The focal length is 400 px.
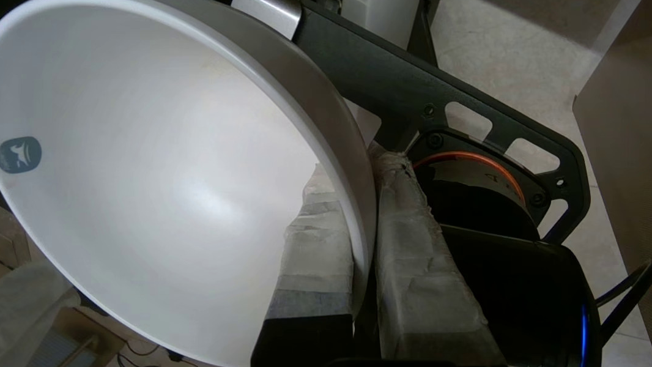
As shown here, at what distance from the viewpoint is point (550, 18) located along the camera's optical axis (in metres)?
0.568

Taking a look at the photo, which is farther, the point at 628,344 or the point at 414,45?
the point at 628,344

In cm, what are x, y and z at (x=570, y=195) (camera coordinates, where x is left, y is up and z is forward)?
(-16.9, -0.8, 26.7)

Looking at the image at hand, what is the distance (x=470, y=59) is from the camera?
639 mm

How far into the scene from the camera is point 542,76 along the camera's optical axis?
611 millimetres

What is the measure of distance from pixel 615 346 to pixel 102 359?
62.78 inches

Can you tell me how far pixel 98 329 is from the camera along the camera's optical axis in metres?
1.450

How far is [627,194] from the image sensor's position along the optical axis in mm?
356

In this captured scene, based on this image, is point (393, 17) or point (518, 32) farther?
point (518, 32)

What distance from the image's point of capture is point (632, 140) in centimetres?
37.9

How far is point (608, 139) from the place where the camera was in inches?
16.77

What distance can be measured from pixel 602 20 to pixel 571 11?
0.140 ft

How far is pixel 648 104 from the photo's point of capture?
37.6cm

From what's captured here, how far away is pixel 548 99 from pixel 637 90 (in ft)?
0.721

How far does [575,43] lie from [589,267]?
1.400 ft

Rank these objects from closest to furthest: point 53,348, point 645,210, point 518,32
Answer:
1. point 645,210
2. point 518,32
3. point 53,348

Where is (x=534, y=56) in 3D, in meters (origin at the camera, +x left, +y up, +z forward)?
(-0.323, 0.196, 0.600)
